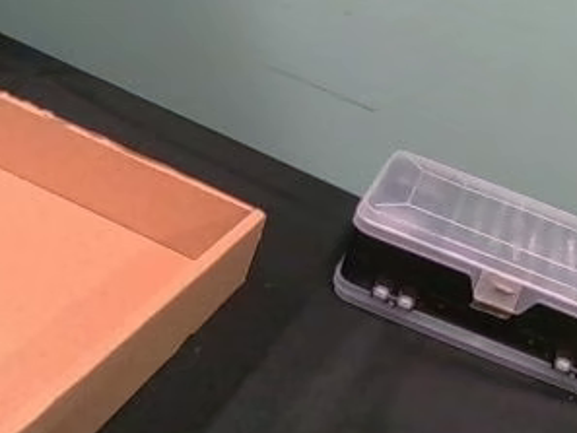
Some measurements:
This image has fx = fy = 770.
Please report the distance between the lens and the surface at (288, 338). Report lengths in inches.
13.7 in

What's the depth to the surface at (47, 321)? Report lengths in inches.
12.4 in

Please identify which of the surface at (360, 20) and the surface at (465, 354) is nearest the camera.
The surface at (465, 354)

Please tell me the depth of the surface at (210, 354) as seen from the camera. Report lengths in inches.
12.8 in

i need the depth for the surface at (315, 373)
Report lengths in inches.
13.1 in

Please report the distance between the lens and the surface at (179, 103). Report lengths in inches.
33.0 in

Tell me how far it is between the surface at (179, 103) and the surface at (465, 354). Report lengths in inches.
21.4 in

